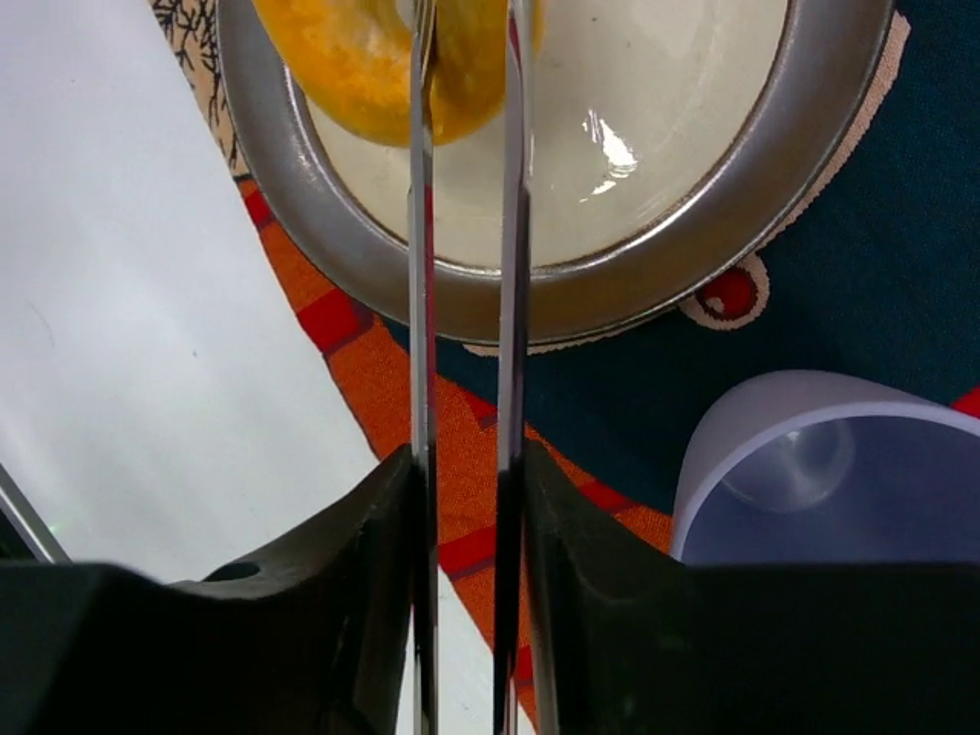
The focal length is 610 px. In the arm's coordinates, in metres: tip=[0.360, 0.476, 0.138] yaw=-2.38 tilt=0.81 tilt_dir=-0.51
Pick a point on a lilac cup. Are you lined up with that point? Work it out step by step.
Lilac cup: at (827, 460)
Spot straight below the gripper: (550, 395)
Error right in the picture ≈ 0.100 m
Error up in the picture ≈ -0.020 m
Picture right, in the arm's axes = (cos(yaw), sin(yaw)) = (cos(-2.38), sin(-2.38)) = (-0.724, -0.690)
Picture up, in the arm's axes = (-sin(yaw), cos(yaw)) = (0.690, -0.724)
Move = error right * picture right + error up * picture up = 0.100 * (-0.724, -0.690) + (-0.020) * (0.690, -0.724) = (-0.086, -0.055) m
Goal = tip + move = (0.360, 0.476) + (-0.086, -0.055) = (0.274, 0.421) m
Length of the move = sqrt((-0.086)^2 + (-0.055)^2) = 0.102 m
Lined up (within 0.02 m)? 0.102 >= 0.02, so no
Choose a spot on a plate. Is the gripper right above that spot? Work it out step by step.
Plate: at (734, 230)
Spot straight below the gripper: (550, 395)
Error right in the picture ≈ 0.064 m
Error up in the picture ≈ 0.057 m
Picture right, in the arm's axes = (cos(yaw), sin(yaw)) = (cos(-2.38), sin(-2.38)) = (-0.724, -0.690)
Picture up, in the arm's axes = (-sin(yaw), cos(yaw)) = (0.690, -0.724)
Move = error right * picture right + error up * picture up = 0.064 * (-0.724, -0.690) + 0.057 * (0.690, -0.724) = (-0.007, -0.085) m
Goal = tip + move = (0.360, 0.476) + (-0.007, -0.085) = (0.353, 0.391) m
Length of the move = sqrt((-0.007)^2 + (-0.085)^2) = 0.085 m
Lined up (within 0.02 m)? 0.085 >= 0.02, so no
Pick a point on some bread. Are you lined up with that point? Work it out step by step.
Bread: at (368, 71)
Spot straight below the gripper: (550, 395)
Error right in the picture ≈ -0.032 m
Error up in the picture ≈ 0.097 m
Picture right, in the arm's axes = (cos(yaw), sin(yaw)) = (cos(-2.38), sin(-2.38)) = (-0.724, -0.690)
Picture up, in the arm's axes = (-sin(yaw), cos(yaw)) = (0.690, -0.724)
Move = error right * picture right + error up * picture up = -0.032 * (-0.724, -0.690) + 0.097 * (0.690, -0.724) = (0.090, -0.048) m
Goal = tip + move = (0.360, 0.476) + (0.090, -0.048) = (0.450, 0.428) m
Length of the move = sqrt(0.090^2 + (-0.048)^2) = 0.102 m
Lined up (within 0.02 m)? 0.102 >= 0.02, so no
